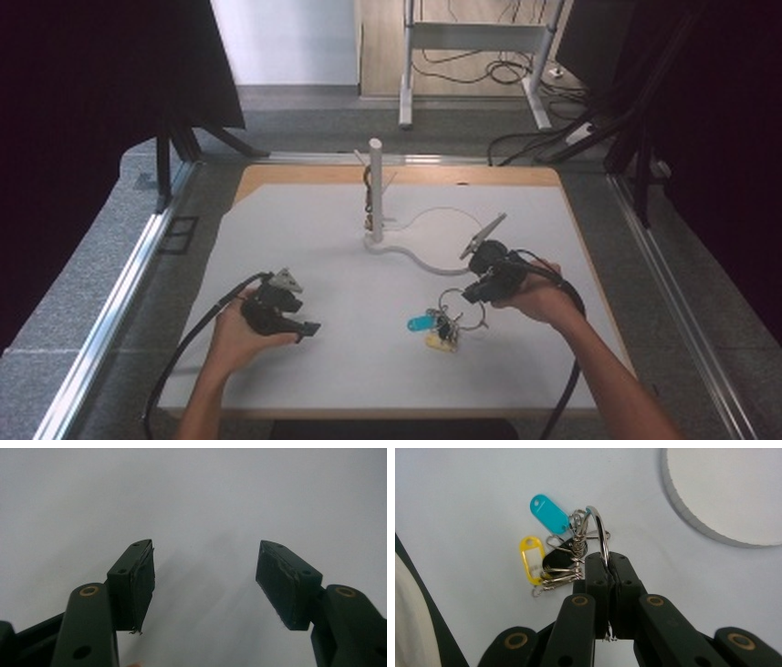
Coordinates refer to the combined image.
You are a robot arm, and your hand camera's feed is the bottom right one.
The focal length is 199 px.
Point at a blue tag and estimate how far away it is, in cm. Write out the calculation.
Pixel: (550, 514)
Endpoints: (533, 497), (565, 530)
Size in pixels = √((565 − 533)² + (530 − 497)²) = 46 px
True size ≈ 4.5 cm
Depth = focal length × true size / size in pixels = 199 × 4.5 / 46 = 19.5 cm
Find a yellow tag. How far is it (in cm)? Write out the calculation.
Pixel: (530, 559)
Endpoints: (528, 536), (539, 582)
Size in pixels = √((539 − 528)² + (582 − 536)²) = 47 px
True size ≈ 4.6 cm
Depth = focal length × true size / size in pixels = 199 × 4.6 / 47 = 19.5 cm
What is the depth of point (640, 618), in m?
0.071
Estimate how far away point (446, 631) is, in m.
0.193
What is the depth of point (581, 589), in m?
0.089
